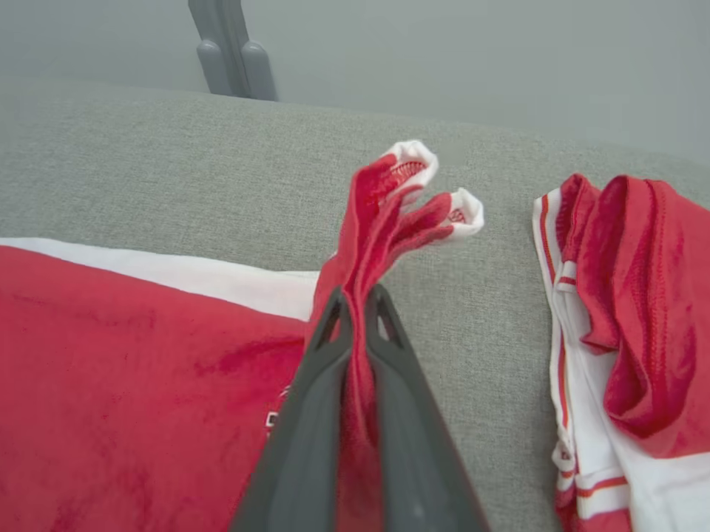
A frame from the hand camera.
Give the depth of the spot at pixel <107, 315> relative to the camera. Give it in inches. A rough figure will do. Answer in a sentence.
Seen from the camera, the spot at pixel <107, 315> lies at a depth of 6 inches.
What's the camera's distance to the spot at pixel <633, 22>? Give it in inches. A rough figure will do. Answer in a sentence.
Relative to the camera, the spot at pixel <633, 22> sits at a depth of 17 inches.
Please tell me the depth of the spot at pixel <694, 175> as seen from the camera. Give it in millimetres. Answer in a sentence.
The estimated depth of the spot at pixel <694, 175> from the camera is 285 millimetres.
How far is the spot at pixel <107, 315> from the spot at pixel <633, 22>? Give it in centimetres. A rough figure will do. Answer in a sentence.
The direct distance between the spot at pixel <107, 315> and the spot at pixel <633, 22> works out to 62 centimetres.
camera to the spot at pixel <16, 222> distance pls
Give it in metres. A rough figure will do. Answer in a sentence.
From the viewpoint of this photo, the spot at pixel <16, 222> is 0.22 metres away.
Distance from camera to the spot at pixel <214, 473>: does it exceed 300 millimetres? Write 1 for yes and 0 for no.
0
